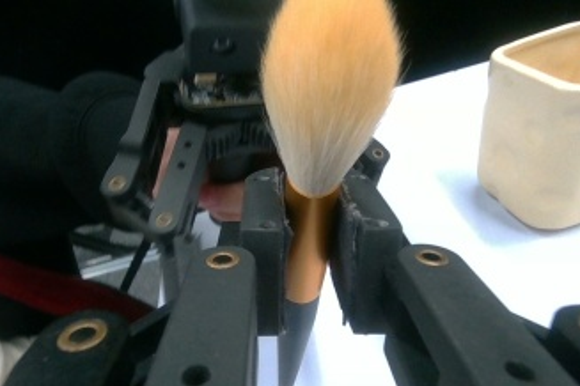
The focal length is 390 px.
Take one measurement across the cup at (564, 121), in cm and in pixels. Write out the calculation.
Physical size ~ 13.7 cm
Edges: (564, 25), (564, 227)
Apparent size = 227 - 25 = 202 px
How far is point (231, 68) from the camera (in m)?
0.157
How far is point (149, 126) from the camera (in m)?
0.153
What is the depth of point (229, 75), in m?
0.156
